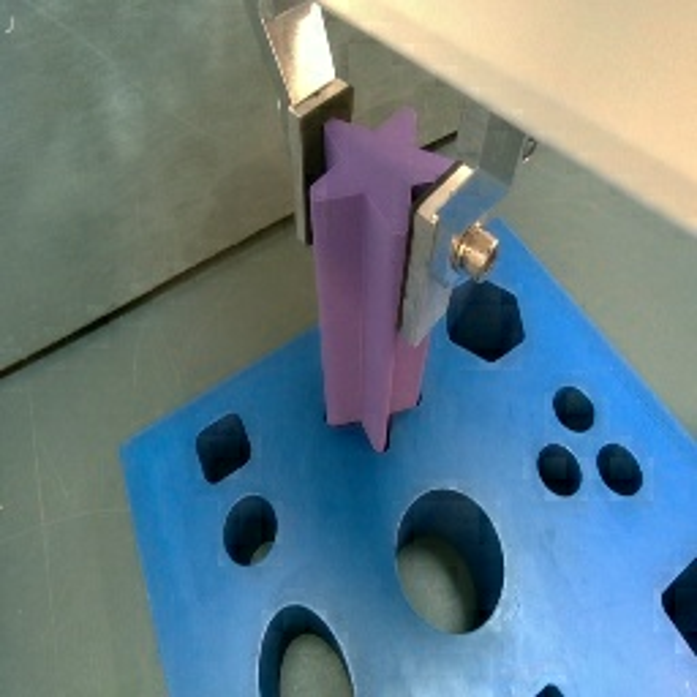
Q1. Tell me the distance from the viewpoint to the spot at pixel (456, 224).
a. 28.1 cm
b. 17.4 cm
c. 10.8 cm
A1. c

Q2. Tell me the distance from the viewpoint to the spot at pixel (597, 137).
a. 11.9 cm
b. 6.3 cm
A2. b

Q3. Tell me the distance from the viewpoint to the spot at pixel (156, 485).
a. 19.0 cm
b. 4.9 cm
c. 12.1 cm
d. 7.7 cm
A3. a

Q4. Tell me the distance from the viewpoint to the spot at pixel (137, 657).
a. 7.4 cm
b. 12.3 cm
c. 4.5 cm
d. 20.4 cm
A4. d

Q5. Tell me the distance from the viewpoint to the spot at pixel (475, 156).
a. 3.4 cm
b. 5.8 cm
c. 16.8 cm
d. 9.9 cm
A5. d

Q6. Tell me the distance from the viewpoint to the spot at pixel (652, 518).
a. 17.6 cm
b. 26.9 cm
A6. a

